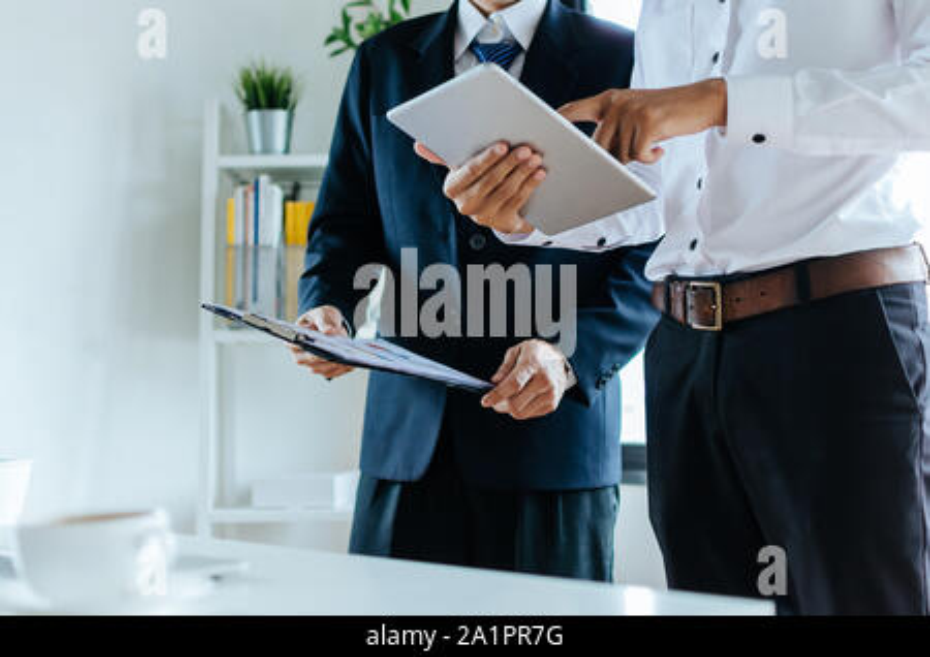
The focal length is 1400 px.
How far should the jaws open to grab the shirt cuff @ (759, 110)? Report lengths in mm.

My estimate is 69mm.

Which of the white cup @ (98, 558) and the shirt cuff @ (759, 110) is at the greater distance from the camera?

the shirt cuff

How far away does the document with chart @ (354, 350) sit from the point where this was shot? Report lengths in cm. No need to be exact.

About 139cm.

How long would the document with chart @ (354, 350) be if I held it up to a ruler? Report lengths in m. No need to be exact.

Around 0.30m long.

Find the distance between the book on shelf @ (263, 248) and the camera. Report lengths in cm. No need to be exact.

Somewhere near 267cm.

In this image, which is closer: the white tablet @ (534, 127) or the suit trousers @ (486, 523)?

Closer: the white tablet

